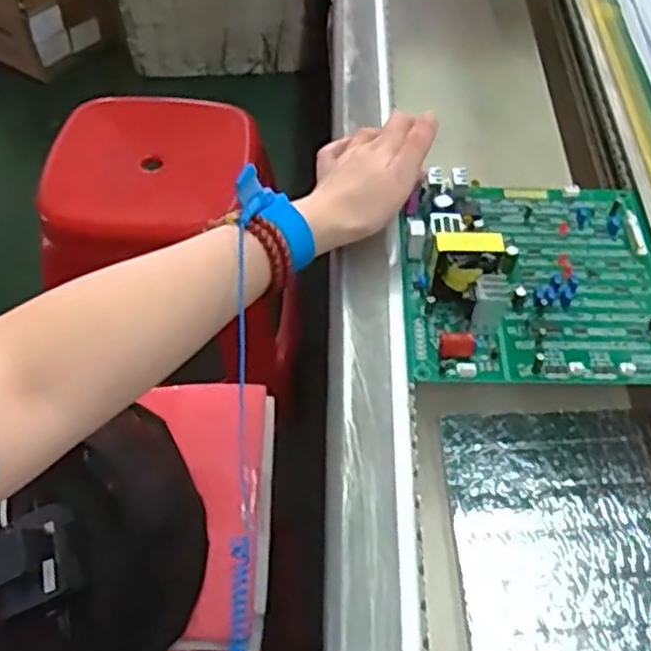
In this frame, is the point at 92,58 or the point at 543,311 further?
the point at 92,58

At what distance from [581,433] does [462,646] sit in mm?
185

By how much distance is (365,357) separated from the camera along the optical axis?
46.6cm

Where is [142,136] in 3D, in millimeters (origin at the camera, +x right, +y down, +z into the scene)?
(-249, -258, 1043)

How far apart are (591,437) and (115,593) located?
0.407m

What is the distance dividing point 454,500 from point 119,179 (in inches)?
27.77

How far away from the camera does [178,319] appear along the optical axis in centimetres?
41.4

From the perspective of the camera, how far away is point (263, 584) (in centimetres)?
65.6

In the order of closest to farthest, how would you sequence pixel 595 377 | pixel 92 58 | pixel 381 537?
pixel 381 537
pixel 595 377
pixel 92 58

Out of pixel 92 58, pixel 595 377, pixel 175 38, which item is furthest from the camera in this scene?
pixel 92 58

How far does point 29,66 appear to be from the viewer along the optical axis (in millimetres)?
1916

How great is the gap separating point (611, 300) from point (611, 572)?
7.23 inches

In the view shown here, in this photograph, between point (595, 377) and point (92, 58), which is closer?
point (595, 377)

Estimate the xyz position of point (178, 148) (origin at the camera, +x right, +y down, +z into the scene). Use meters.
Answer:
(-0.201, -0.243, 1.044)

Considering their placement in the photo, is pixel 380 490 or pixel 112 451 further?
pixel 112 451

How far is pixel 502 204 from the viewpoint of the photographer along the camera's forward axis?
1.828 ft

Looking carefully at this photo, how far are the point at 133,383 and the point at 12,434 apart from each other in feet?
0.261

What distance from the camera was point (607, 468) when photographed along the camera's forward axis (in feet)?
1.734

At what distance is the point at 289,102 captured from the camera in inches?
75.49

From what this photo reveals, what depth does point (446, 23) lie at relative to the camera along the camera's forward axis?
2.960 ft

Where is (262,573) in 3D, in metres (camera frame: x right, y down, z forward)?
(-0.055, 0.222, 0.659)

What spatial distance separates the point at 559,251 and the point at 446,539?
22.0 cm

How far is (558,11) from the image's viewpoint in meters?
0.776
